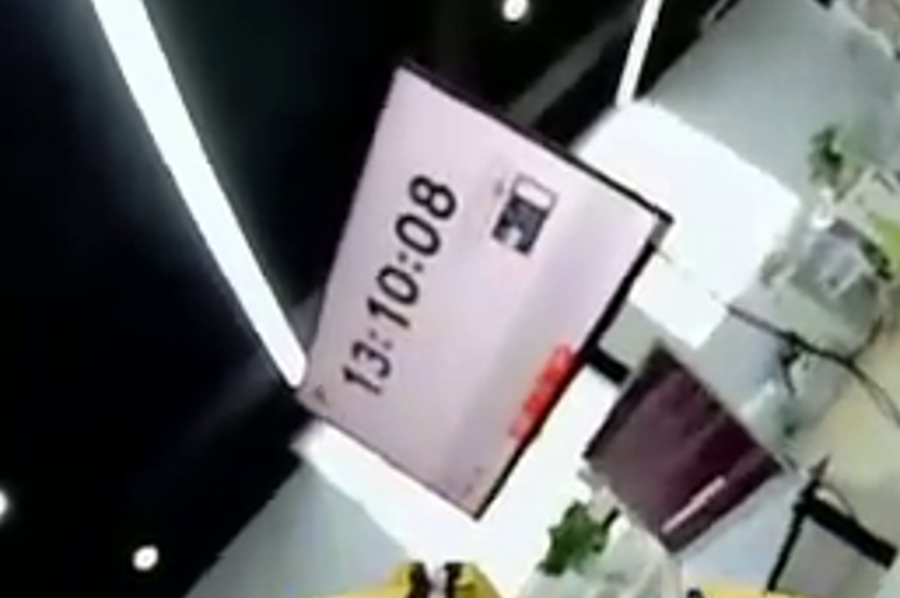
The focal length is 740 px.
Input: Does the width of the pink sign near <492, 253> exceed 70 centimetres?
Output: no
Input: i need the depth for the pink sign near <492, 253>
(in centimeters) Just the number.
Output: 85.7
